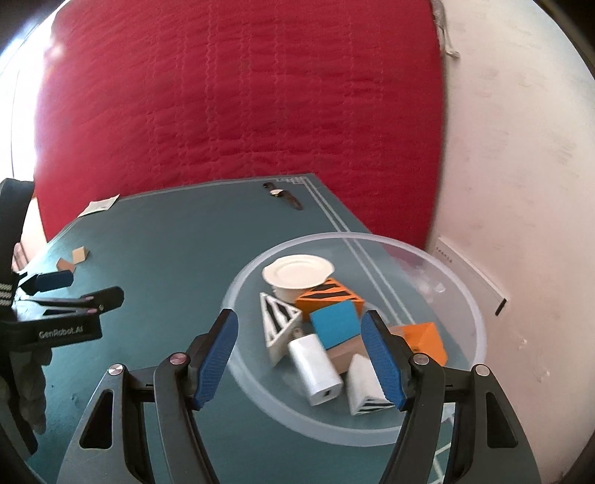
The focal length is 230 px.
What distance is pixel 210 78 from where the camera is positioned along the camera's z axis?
0.481m

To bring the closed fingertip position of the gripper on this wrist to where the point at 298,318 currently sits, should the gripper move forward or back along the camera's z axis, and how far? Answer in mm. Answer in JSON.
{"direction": "forward", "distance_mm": 40}

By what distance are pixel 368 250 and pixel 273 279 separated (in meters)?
0.127

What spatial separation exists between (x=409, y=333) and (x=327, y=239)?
5.74 inches

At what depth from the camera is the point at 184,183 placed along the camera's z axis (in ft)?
2.034

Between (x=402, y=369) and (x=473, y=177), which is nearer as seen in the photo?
(x=402, y=369)

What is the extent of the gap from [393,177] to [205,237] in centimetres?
64.2

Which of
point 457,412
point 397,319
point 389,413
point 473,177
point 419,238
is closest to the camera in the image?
point 457,412

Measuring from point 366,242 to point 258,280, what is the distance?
0.448ft

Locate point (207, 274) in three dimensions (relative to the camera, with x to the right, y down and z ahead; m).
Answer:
(-0.110, 0.028, 0.262)

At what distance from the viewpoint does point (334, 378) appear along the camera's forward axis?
12.5cm

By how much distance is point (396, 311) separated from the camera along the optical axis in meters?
0.210

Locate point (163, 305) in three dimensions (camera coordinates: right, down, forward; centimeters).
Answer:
(-14.6, 5.9, 21.4)

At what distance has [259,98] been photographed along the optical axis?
1.763ft

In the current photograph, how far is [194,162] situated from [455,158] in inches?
35.17

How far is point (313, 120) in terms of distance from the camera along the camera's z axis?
592 millimetres

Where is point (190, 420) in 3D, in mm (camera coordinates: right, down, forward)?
(-31, 48, 47)

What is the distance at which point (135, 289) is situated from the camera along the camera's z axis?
23.3cm

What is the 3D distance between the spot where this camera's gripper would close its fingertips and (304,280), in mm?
76

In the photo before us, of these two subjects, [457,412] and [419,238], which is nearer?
[457,412]

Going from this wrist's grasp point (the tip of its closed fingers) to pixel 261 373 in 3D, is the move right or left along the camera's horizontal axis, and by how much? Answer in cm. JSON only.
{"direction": "left", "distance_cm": 2.8}

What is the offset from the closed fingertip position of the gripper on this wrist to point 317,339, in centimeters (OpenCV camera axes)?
(1.2, 2.4, 2.2)

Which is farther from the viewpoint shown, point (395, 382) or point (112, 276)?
point (112, 276)

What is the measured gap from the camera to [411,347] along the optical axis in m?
0.141

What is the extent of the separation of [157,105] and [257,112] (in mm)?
320

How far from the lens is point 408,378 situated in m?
0.064

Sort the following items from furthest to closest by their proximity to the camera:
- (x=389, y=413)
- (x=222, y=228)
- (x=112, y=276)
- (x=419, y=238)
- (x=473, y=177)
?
(x=419, y=238)
(x=473, y=177)
(x=222, y=228)
(x=112, y=276)
(x=389, y=413)
